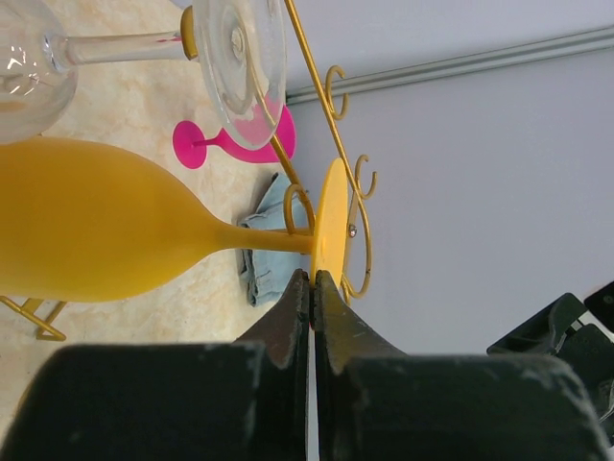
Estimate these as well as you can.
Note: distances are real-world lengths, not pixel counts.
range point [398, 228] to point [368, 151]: 19 centimeters
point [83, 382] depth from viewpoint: 3 centimeters
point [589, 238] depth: 69 centimeters
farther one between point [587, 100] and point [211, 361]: Point [587, 100]
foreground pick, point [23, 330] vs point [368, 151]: Point [23, 330]
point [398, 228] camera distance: 83 centimeters
